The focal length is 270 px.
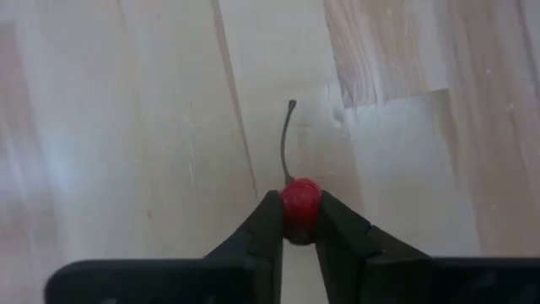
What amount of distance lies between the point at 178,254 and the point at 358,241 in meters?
0.087

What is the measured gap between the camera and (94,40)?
0.122 meters

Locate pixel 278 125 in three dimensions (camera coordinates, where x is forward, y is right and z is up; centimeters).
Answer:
(11.7, 0.3, 1.2)

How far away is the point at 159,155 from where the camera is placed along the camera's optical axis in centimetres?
12.1

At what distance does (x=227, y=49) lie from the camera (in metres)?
0.118

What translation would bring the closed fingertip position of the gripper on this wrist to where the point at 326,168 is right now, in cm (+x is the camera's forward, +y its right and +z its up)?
(0.7, 1.3, 1.2)

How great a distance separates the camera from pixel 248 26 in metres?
0.117

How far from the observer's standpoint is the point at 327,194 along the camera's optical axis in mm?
100

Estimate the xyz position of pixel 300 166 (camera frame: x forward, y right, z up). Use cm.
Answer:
(11.7, 1.3, -0.5)

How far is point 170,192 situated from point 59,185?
53 mm

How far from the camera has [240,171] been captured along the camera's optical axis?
118 mm

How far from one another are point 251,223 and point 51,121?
0.111 metres

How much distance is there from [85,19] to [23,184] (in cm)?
8.1

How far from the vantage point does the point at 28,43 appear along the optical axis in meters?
0.124

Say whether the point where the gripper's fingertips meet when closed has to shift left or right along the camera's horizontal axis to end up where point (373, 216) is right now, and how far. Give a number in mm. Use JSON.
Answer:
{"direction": "right", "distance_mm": 33}

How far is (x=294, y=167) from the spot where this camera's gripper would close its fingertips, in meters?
0.015

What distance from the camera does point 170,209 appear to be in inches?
4.75

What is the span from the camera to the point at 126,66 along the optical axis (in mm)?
121

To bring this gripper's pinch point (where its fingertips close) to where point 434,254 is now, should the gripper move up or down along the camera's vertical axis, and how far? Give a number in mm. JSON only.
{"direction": "down", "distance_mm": 24}

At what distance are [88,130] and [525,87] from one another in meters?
0.188

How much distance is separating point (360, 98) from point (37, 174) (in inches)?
5.87

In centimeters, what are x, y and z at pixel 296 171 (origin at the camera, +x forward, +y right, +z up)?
(11.7, 1.1, -0.7)
